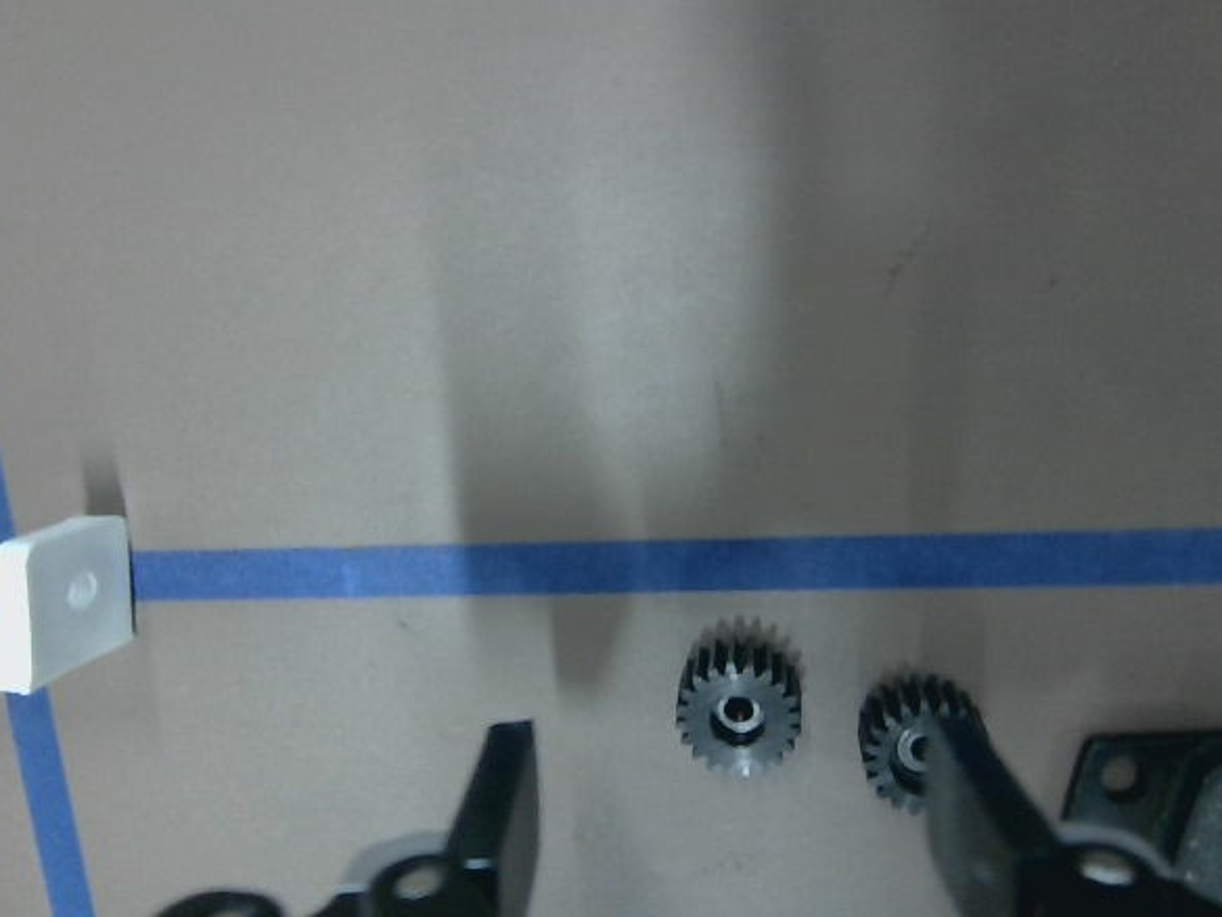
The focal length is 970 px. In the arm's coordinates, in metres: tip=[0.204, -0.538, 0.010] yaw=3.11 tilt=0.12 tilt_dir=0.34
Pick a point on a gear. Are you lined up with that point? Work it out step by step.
Gear: at (896, 708)
Going straight down, the gripper lands at: (731, 737)
Gap right in the picture ≈ 0.028 m
Gap up in the picture ≈ 0.005 m
Picture right, in the arm's axes = (cos(yaw), sin(yaw)) = (cos(3.11), sin(3.11)) = (-1.000, 0.032)
Picture up, in the arm's axes = (-sin(yaw), cos(yaw)) = (-0.032, -1.000)
Move = gap right × picture right + gap up × picture up = 0.028 × (-1.000, 0.032) + 0.005 × (-0.032, -1.000) = (-0.028, -0.004) m
Target = tip + move = (0.204, -0.538) + (-0.028, -0.004) = (0.176, -0.542) m
Distance to move = √((-0.028)² + (-0.004)²) = 0.028 m
Lined up (within 0.02 m)? 0.028 ≥ 0.02, so no
